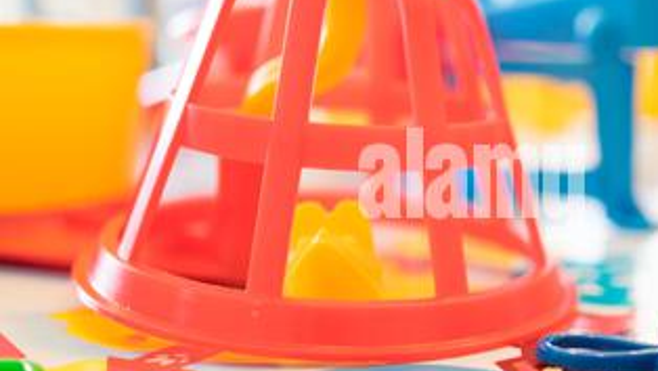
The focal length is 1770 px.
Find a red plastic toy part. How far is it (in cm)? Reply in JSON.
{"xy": [267, 166], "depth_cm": 32.6}
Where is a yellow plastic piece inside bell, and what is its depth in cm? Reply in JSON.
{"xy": [334, 256], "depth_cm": 33.9}
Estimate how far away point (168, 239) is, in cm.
40.5
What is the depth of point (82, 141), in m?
0.43
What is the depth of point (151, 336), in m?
0.34
